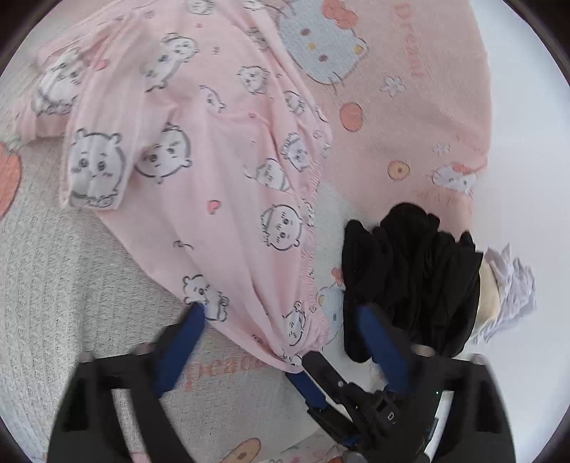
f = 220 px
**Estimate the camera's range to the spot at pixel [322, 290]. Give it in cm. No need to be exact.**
~25 centimetres

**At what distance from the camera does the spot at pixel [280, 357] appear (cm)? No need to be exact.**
~16 centimetres

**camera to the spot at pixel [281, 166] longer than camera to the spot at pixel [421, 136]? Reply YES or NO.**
NO

